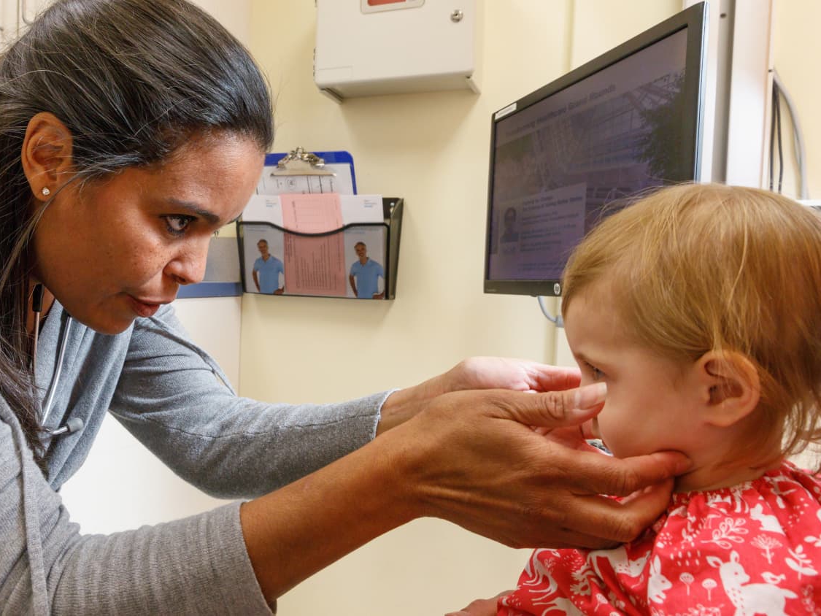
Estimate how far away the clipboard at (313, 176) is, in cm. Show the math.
Opposite edges: (262, 172), (355, 172)
True size ≈ 22.4 cm
Apparent size = 355 − 262 = 93 px
Focal length ≈ 680 px
Distance = focal length × true size / apparent size = 680 × 22.4 / 93 = 163.8 cm
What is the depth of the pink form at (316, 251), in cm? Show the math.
Opposite edges: (312, 194), (316, 296)
True size ≈ 25.1 cm
Apparent size = √((316 − 312)² + (296 − 194)²) = 102 px
Distance = focal length × true size / apparent size = 680 × 25.1 / 102 = 167.3 cm
